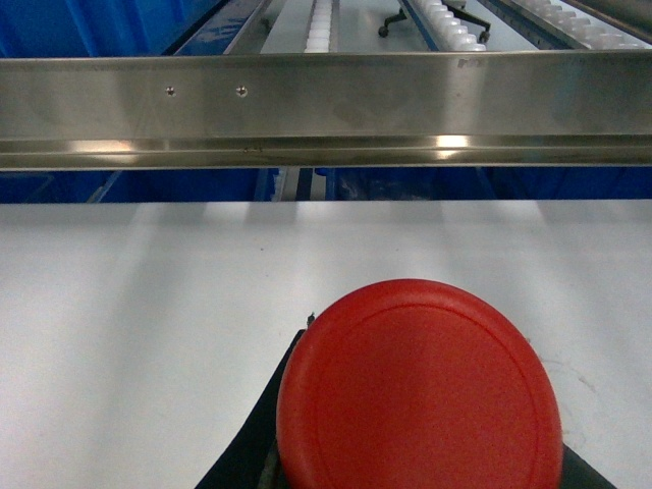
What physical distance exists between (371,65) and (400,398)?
0.288 meters

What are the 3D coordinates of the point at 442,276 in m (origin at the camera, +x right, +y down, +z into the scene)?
(0.101, 0.021, 0.391)

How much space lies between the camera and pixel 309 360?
0.209 ft

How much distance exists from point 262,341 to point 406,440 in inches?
11.91

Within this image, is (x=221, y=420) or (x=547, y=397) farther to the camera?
(x=221, y=420)

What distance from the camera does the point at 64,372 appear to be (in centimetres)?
33.5

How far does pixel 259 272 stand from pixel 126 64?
0.658 feet

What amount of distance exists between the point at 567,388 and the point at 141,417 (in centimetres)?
33.1

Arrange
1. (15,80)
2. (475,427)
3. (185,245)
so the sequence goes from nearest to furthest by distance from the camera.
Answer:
(475,427) < (15,80) < (185,245)

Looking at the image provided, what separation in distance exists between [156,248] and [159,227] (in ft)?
0.096

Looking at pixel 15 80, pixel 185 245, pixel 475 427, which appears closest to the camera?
pixel 475 427

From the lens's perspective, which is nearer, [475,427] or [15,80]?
[475,427]

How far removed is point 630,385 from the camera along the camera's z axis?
0.328 metres

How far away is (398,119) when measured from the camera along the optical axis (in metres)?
0.332

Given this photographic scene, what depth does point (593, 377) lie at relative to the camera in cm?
33.2

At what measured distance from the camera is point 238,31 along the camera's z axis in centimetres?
37.0

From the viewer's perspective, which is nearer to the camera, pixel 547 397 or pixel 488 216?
pixel 547 397

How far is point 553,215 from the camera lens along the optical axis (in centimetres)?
44.3

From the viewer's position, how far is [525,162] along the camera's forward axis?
1.169 feet

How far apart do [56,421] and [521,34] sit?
0.714 metres

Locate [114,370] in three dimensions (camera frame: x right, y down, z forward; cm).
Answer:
(-18.1, 9.5, 33.6)

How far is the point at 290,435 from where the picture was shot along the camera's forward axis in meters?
0.061

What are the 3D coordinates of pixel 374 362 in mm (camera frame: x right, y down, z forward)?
(6, 17, 64)
